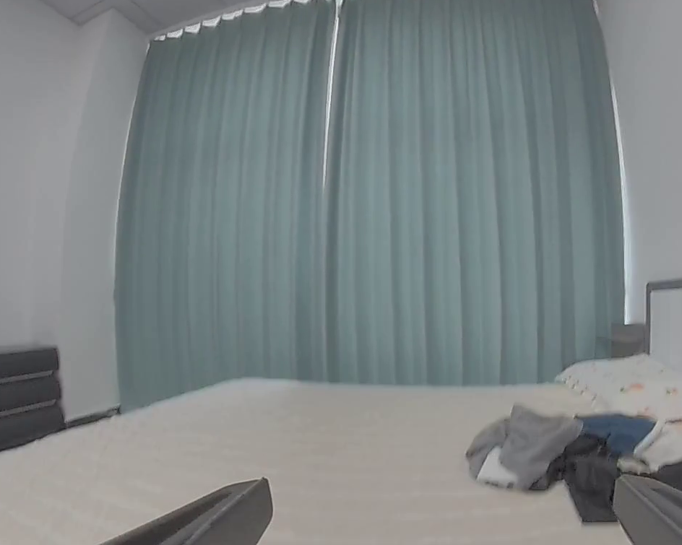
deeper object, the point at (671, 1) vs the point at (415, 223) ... The point at (415, 223).
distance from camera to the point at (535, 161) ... 6 ft.
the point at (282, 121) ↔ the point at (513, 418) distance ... 7 ft.
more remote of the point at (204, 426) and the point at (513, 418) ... The point at (204, 426).
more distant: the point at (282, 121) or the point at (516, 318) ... The point at (282, 121).
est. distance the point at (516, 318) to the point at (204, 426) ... 5 ft.
